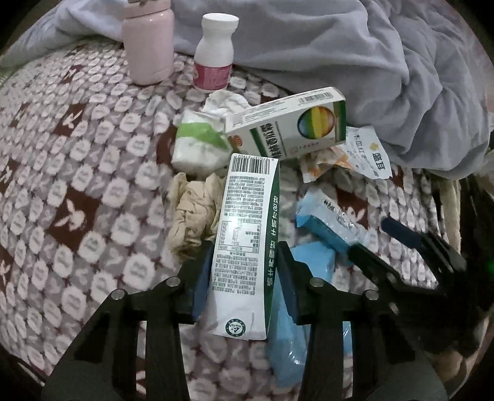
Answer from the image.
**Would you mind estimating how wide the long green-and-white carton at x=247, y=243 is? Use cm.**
3 centimeters

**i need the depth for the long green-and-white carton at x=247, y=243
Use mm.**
102 millimeters

